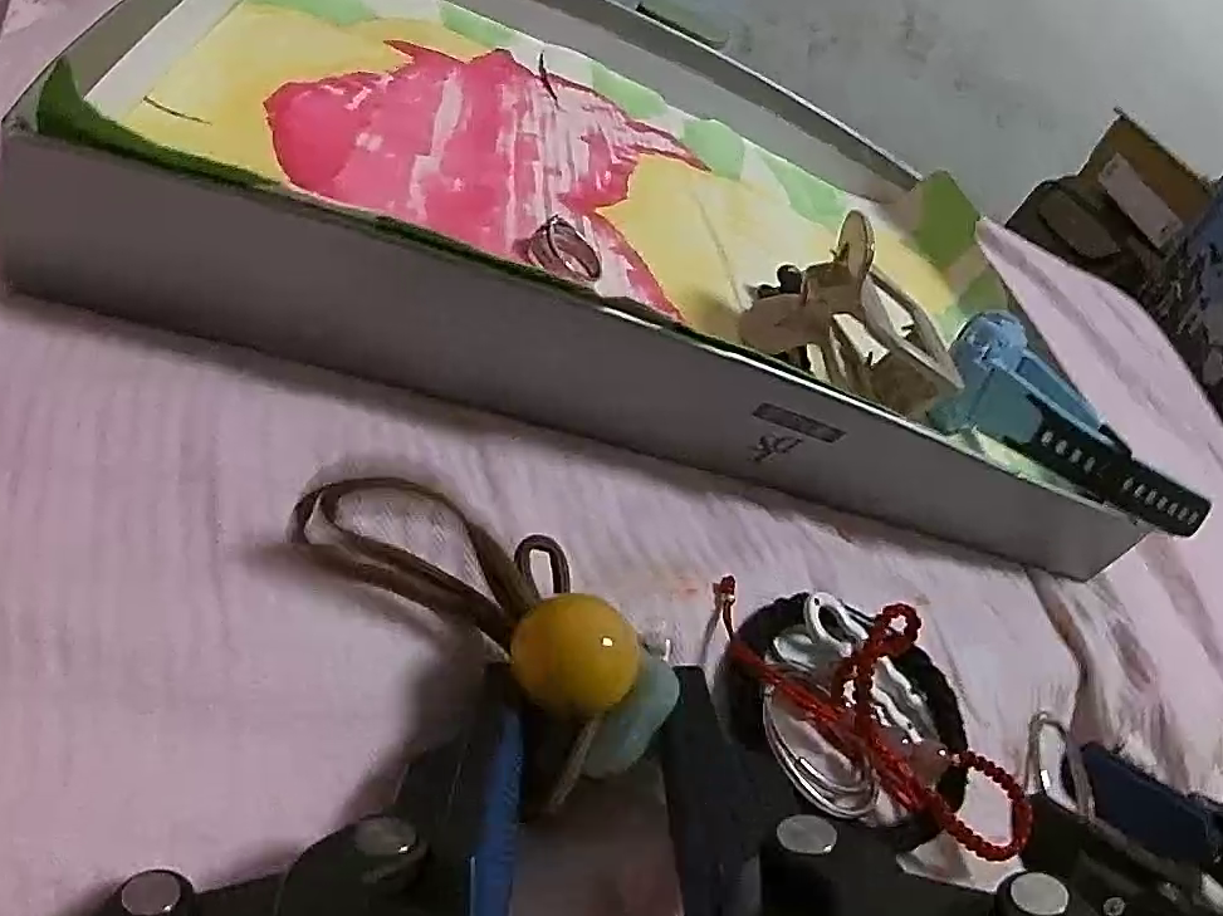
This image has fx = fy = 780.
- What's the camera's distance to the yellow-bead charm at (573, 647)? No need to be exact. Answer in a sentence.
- The depth is 100mm.
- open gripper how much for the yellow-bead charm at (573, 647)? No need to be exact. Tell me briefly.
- roughly 17mm
